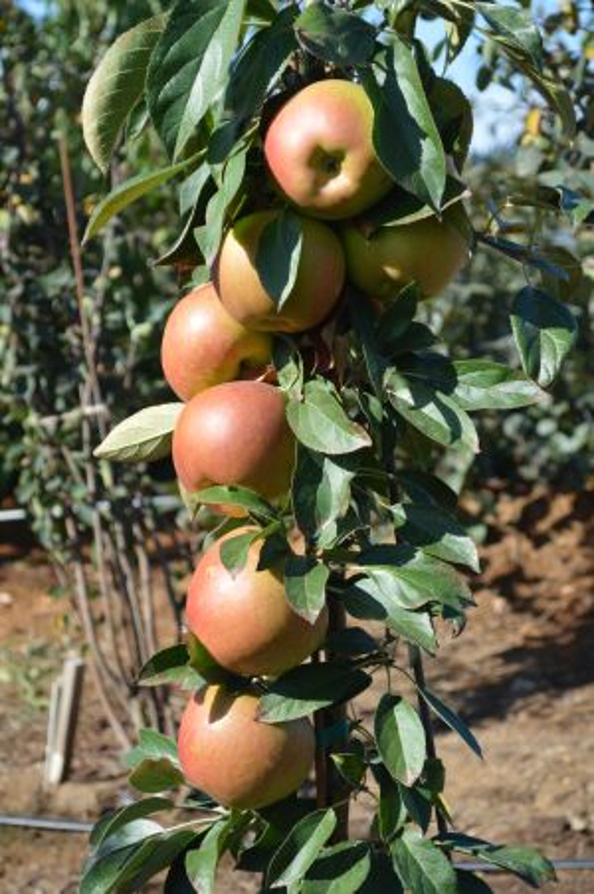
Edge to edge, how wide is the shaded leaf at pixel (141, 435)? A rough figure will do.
0.03 metres.
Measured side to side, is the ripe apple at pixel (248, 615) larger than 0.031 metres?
Yes.
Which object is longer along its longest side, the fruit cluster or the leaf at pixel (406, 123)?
The fruit cluster.
